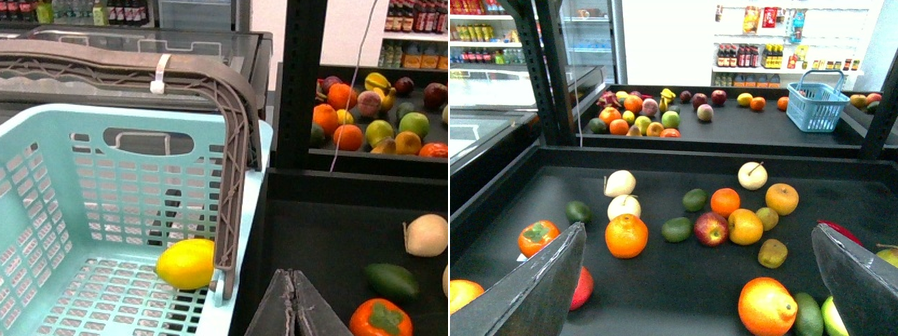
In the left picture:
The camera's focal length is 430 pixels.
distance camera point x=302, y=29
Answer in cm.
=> 80.1 centimetres.
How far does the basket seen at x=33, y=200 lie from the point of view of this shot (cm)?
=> 47.6 centimetres.
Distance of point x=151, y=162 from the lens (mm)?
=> 484 millimetres.
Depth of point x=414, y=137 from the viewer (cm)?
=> 112.4 centimetres.
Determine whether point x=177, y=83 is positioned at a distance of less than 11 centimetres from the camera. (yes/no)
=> No.
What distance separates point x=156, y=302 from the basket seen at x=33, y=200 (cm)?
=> 17.4 centimetres.
